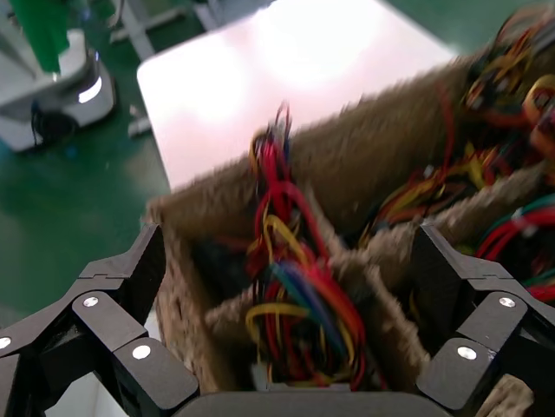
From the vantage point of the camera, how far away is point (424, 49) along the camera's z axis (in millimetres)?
671

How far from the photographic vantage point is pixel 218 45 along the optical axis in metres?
0.846

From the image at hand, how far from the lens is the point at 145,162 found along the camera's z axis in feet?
5.103

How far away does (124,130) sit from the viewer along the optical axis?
1715 mm

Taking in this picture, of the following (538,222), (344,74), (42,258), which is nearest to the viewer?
(538,222)

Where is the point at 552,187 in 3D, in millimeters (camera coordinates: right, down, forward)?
(174, -13, 244)

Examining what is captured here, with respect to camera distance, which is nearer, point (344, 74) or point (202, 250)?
point (202, 250)

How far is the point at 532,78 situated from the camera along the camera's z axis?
281 millimetres

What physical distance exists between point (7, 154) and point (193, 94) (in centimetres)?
166.0

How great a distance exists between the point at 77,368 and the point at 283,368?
0.157 m

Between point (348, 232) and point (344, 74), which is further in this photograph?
point (344, 74)

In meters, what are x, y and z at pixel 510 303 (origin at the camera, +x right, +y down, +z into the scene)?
(0.060, 0.024, 0.099)

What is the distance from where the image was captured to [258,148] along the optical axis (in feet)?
0.821

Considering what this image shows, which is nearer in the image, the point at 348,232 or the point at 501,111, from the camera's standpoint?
the point at 501,111

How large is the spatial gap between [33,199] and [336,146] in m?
1.742

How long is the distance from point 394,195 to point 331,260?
0.364 feet

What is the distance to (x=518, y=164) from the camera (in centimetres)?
26.8

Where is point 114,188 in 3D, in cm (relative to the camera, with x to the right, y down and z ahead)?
(-66.7, -8.3, 152.1)

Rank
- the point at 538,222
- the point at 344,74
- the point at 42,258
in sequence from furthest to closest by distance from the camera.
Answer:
the point at 42,258 > the point at 344,74 > the point at 538,222

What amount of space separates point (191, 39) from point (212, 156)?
5.350 feet

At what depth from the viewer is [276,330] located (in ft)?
0.723

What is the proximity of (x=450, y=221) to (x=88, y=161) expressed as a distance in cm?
172.7

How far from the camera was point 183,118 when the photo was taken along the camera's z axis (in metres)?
0.730
